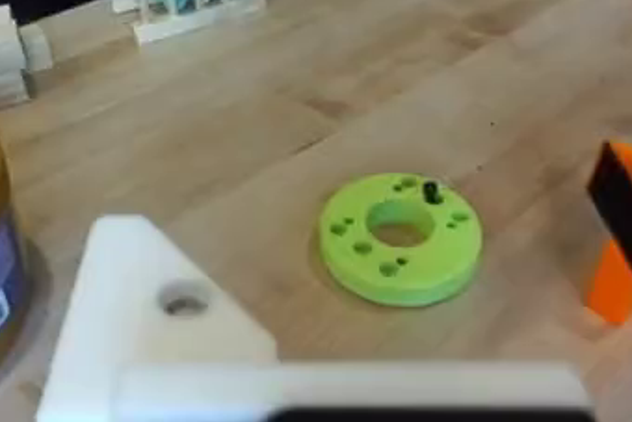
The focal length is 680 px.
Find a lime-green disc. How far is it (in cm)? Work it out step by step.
Pixel: (413, 270)
Edges: (320, 239), (480, 239)
Span in pixels = 480 − 320 = 160 px
Physical span ≈ 8.7 cm
Distance = focal length × physical span ÷ span in pixels = 680 × 8.7 ÷ 160 = 37.0 cm
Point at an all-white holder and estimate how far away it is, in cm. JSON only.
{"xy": [164, 21], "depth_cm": 59.7}
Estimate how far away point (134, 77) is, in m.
0.554
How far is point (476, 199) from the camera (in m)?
0.419
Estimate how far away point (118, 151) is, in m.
0.476
